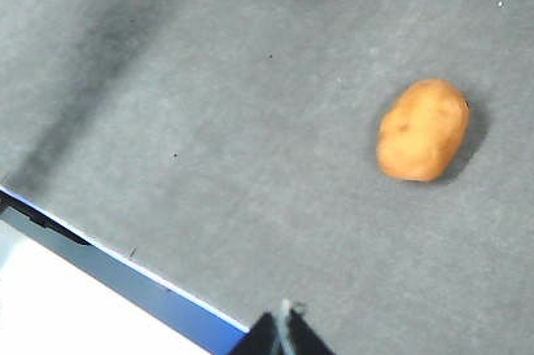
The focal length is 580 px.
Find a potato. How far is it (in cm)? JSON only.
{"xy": [423, 127], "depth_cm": 44.0}
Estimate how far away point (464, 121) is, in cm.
45.4
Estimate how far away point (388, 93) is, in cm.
53.3
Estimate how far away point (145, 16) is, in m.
0.71
